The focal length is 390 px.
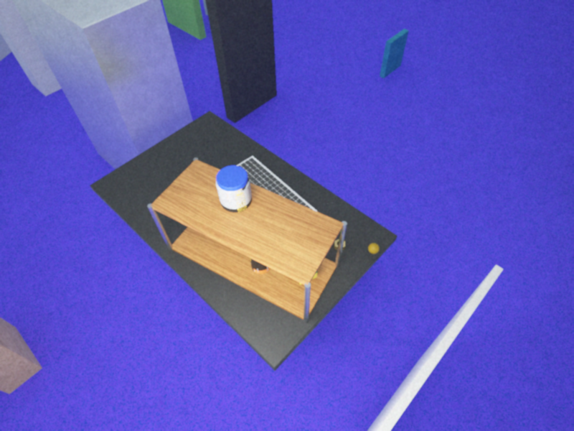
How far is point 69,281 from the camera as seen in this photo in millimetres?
2009

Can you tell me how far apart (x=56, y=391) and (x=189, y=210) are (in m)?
1.226

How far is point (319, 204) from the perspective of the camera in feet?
4.456

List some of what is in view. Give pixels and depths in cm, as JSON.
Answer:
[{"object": "jar", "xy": [234, 189], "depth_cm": 98.5}]

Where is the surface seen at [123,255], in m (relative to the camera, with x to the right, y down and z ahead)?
(-0.873, 0.212, 2.095)

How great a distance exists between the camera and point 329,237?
1008 mm

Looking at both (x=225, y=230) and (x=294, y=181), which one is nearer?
(x=225, y=230)

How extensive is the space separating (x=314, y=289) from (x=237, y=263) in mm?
248

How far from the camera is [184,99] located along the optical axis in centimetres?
188.2

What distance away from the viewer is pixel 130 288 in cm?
197.7

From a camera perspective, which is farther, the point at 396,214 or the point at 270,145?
the point at 270,145

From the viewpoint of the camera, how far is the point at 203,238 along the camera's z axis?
127.2 centimetres

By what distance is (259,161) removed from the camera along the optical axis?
146.7cm

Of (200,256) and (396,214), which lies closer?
(200,256)

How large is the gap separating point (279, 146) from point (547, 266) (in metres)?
1.649

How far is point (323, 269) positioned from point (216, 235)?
36.1 cm

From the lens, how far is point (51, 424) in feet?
5.301

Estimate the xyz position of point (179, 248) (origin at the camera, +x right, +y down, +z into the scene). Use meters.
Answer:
(-0.341, 0.106, 1.249)
